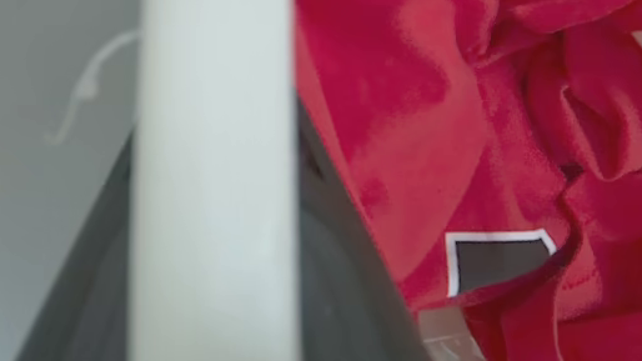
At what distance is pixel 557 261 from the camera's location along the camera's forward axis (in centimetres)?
20.7

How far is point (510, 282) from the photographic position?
203mm

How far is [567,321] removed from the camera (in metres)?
0.214

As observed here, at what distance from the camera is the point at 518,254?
194mm

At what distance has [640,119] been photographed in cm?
20.2

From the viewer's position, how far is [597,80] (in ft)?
0.646

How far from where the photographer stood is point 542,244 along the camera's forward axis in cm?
20.0

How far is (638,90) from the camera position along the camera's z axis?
0.198 metres

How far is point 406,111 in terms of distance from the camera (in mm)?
126
